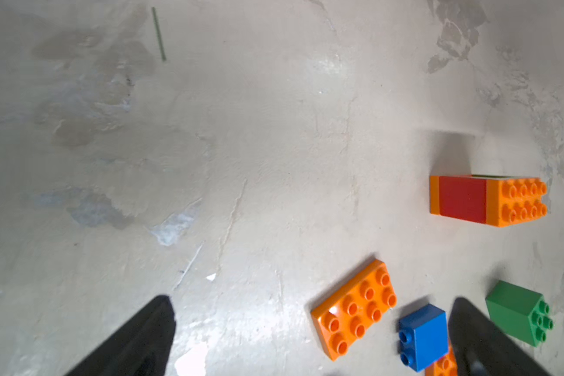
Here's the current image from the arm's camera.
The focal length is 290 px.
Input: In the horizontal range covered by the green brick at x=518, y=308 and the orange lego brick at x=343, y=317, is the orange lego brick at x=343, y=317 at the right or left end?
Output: left
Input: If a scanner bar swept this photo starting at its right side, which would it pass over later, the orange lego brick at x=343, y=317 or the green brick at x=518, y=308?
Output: the orange lego brick
